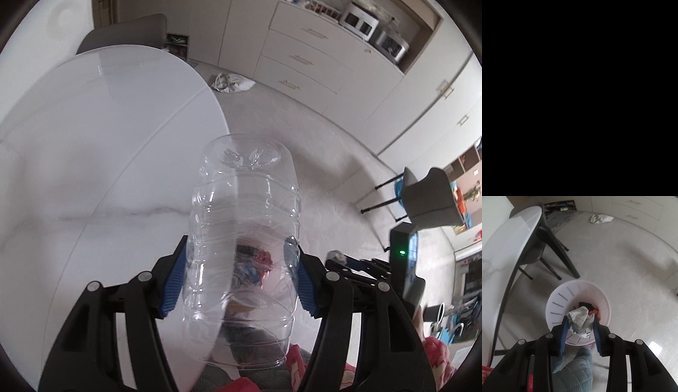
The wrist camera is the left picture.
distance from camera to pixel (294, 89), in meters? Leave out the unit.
1.503
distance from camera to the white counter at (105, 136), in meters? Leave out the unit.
0.281
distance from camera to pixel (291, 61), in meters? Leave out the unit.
1.271
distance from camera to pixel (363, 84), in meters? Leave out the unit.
1.095
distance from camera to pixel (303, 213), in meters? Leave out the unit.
1.164
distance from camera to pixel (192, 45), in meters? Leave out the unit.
1.448
